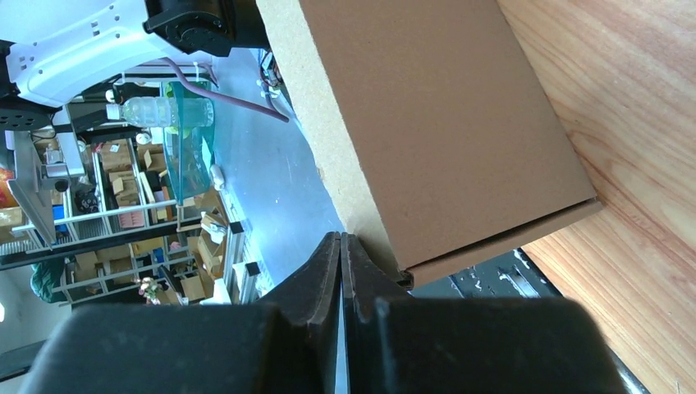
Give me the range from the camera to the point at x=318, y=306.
71 mm.

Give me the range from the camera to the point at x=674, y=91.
153 mm.

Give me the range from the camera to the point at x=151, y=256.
3927 mm.

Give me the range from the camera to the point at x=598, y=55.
173 mm.

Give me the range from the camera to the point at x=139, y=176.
3649 mm.

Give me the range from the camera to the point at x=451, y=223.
137 mm.

